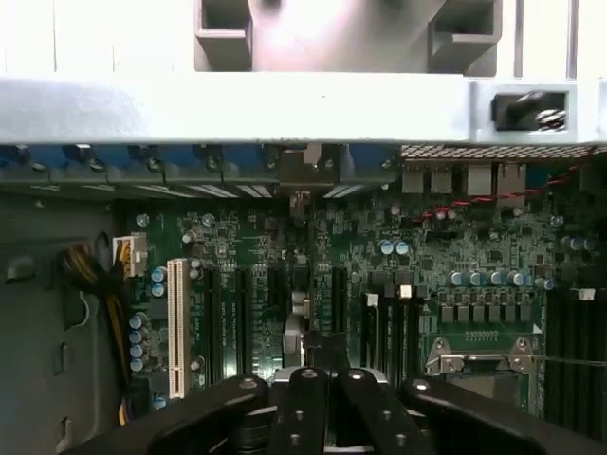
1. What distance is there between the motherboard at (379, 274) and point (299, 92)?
approx. 170 millimetres
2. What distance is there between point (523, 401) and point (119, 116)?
approx. 287 millimetres
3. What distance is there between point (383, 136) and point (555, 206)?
approx. 215 millimetres
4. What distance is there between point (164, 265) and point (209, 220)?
approx. 41 millimetres
